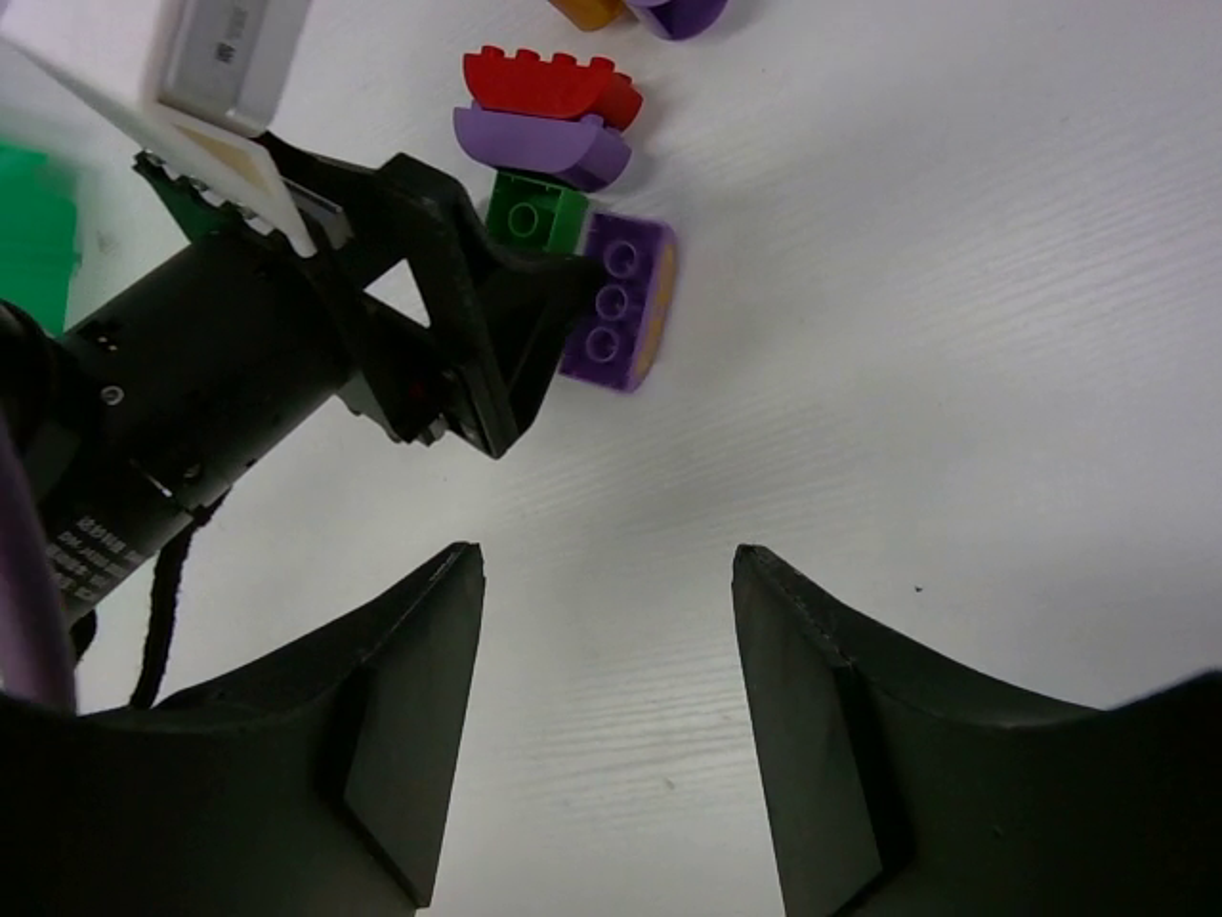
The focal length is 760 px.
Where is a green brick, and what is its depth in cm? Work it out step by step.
Location: (537, 214)
Edge pixels: (491, 204), (580, 226)
Span in the image = √((580 - 491)² + (226 - 204)²) = 92 px
Actual span ≈ 3.6 cm
Depth = focal length × actual span / span in the image = 760 × 3.6 / 92 = 29.7 cm
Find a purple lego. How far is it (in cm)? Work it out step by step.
Location: (613, 344)
Edge pixels: (605, 387), (638, 220)
Span in the image = √((638 - 605)² + (387 - 220)²) = 170 px
Actual span ≈ 6.2 cm
Depth = focal length × actual span / span in the image = 760 × 6.2 / 170 = 27.7 cm
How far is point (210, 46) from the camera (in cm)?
14.7
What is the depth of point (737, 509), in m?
0.291
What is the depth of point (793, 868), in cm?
10.4
